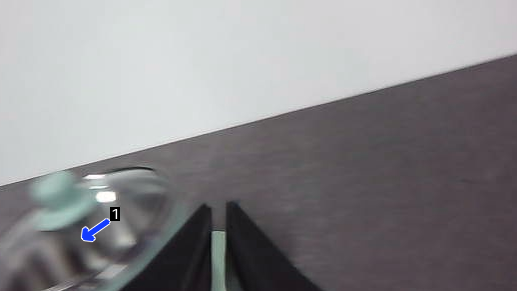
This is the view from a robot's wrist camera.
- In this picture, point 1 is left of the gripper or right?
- Left
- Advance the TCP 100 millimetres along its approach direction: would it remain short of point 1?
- Yes
